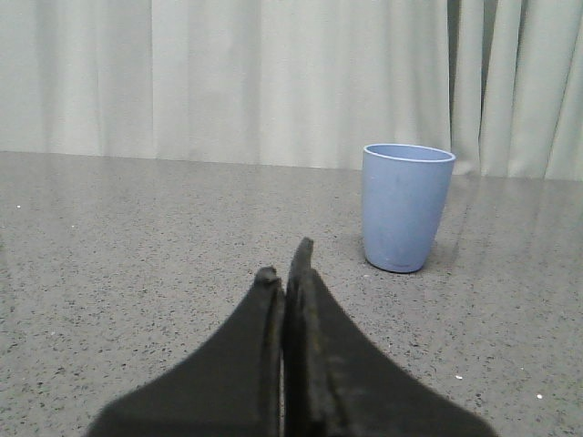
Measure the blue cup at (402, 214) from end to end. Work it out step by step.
Physical span ≈ 12.1 cm
Opposite edges: (397, 271), (410, 145)
Apparent span = √((410 - 397)² + (271 - 145)²) = 127 px
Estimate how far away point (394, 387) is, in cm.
6.8
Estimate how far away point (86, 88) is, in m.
0.755
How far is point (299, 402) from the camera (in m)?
0.080
